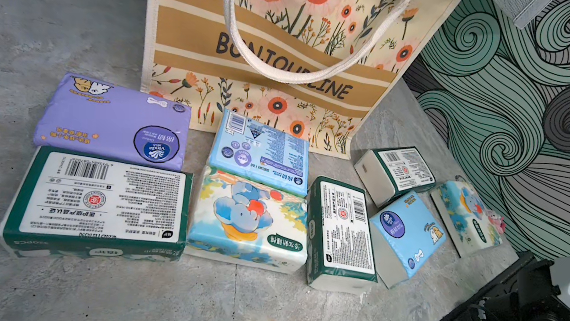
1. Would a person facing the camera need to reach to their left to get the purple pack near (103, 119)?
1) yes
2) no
2
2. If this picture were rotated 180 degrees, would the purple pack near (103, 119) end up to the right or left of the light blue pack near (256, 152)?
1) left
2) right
2
